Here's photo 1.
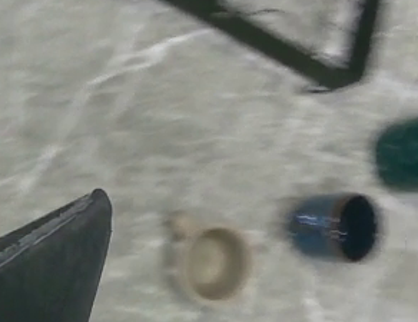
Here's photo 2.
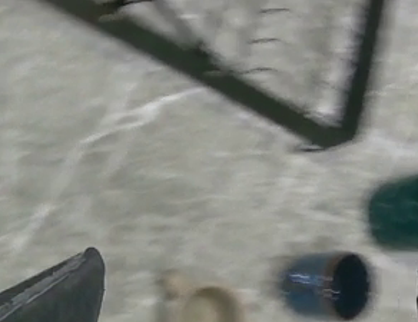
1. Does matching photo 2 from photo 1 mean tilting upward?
yes
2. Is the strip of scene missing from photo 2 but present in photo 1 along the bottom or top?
bottom
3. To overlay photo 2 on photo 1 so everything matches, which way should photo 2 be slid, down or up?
up
